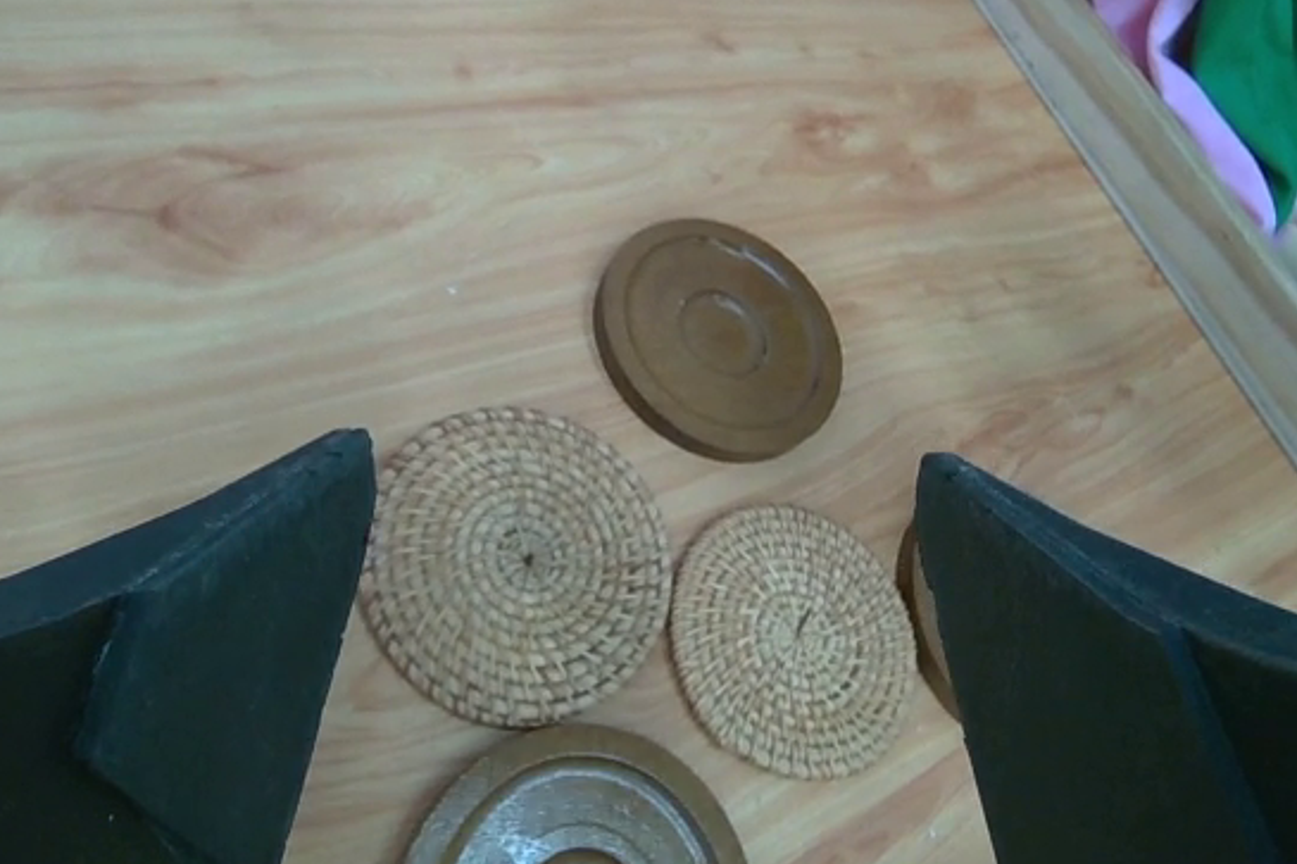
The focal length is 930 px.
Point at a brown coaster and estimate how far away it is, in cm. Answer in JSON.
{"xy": [717, 339], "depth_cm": 38.2}
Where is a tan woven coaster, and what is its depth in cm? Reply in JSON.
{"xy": [517, 586], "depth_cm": 30.6}
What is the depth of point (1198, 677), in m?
0.073
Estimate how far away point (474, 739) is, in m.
0.280
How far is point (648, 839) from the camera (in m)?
0.277
